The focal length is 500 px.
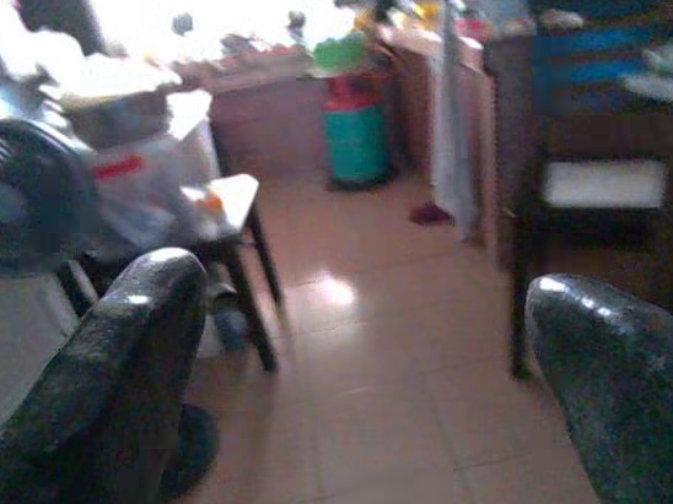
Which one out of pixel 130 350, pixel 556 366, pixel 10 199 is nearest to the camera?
pixel 130 350

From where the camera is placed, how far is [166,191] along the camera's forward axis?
103.7 cm

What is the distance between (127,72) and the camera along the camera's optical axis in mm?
1058

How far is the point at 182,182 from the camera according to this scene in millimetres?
1040

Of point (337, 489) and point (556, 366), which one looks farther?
point (337, 489)

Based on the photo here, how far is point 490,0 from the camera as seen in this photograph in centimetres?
120.5

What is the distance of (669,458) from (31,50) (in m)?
1.546

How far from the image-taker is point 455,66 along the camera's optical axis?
1.419m

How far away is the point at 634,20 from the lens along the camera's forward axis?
1045 mm

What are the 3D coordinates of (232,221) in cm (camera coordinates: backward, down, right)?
(-116.5, -7.2, -24.2)

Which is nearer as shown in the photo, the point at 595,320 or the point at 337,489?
the point at 595,320

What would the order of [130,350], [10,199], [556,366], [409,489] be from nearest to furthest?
[130,350]
[556,366]
[10,199]
[409,489]

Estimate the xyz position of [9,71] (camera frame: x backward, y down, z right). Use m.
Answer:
(-1.145, -0.418, -0.757)

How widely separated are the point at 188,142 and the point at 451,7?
812mm

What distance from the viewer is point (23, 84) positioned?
1.130 m

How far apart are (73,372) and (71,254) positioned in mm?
830

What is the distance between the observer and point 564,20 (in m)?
1.127

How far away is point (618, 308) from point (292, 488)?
103.8 cm

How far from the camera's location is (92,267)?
108.5cm

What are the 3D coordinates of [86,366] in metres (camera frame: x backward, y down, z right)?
(-0.063, 0.015, -0.032)

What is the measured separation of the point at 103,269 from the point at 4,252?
1.036 ft

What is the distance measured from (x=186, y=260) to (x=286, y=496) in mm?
1017

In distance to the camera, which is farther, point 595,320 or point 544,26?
point 544,26
